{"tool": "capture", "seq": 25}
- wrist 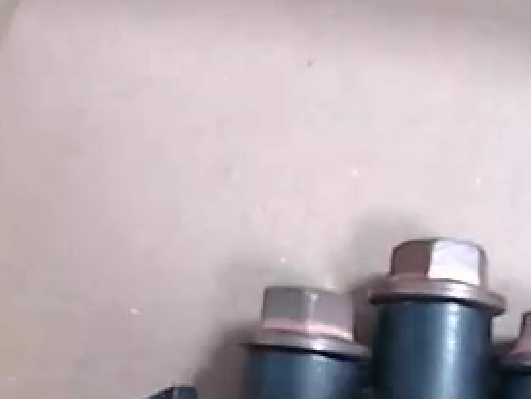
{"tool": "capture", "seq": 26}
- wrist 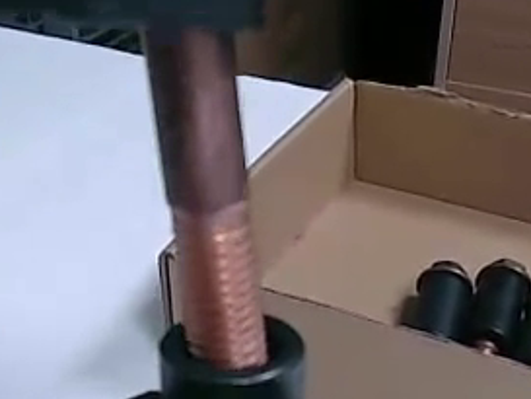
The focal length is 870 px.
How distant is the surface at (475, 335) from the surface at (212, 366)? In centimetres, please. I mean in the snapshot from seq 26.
~22.4cm
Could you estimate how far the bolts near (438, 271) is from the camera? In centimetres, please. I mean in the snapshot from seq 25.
~14.6cm
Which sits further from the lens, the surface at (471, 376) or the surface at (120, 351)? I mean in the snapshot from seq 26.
the surface at (120, 351)
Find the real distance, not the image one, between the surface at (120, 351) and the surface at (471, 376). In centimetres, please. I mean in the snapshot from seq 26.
~13.7cm
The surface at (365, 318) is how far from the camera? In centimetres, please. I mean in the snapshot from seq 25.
~16.0cm
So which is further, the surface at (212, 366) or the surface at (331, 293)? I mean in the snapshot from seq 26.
the surface at (331, 293)
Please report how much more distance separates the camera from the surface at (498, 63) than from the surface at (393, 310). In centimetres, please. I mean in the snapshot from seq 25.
~2.7cm
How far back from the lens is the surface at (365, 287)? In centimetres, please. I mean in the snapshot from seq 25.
~16.2cm
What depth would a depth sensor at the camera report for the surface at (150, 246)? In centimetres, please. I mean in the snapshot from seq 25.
~16.7cm
